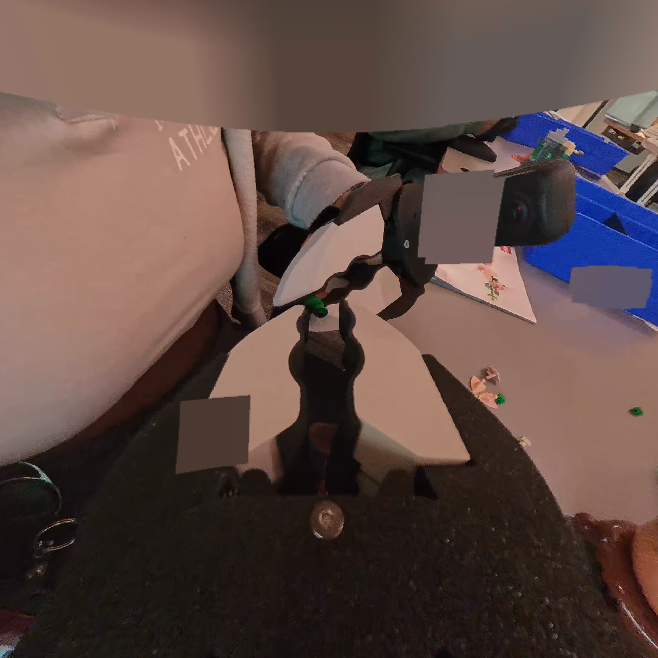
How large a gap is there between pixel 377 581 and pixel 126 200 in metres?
0.16

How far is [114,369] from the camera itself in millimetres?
148

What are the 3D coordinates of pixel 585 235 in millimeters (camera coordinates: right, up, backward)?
(396, 144, -426)

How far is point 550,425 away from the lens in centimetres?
28.2

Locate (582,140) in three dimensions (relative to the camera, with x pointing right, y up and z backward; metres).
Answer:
(1.138, 0.846, -1.240)

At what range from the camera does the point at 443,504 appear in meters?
0.05

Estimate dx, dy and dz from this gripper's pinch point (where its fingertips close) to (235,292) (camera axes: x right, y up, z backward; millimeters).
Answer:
(-99, 29, -153)

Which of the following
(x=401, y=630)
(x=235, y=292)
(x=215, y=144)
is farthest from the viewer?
(x=235, y=292)

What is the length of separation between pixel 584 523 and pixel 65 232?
369mm

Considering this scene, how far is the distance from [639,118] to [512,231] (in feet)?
22.15

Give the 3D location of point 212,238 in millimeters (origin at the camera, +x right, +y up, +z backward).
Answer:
(-78, 61, -185)

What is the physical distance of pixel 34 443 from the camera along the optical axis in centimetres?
13.5

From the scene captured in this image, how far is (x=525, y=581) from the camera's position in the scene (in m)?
0.04

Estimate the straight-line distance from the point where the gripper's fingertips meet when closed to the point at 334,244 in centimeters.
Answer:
3.7

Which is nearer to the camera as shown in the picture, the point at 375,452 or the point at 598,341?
the point at 375,452

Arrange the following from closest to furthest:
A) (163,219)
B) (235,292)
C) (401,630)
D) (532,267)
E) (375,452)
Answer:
(401,630) < (375,452) < (163,219) < (235,292) < (532,267)

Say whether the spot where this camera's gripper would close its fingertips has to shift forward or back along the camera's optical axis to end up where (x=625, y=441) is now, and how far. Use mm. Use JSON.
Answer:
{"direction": "forward", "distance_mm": 154}

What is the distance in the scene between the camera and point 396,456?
0.210 feet

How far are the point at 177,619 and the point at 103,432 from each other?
0.644ft

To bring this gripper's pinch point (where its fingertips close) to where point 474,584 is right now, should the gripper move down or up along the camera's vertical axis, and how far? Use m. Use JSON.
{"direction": "down", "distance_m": 0.050}

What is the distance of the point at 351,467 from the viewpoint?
20.3 centimetres

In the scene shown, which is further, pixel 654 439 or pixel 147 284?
pixel 654 439

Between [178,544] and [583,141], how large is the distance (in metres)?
1.89

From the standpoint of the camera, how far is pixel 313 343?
291mm

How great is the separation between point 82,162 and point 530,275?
57.4 centimetres

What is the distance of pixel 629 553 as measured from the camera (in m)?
0.19

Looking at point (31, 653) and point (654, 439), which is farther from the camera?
point (654, 439)
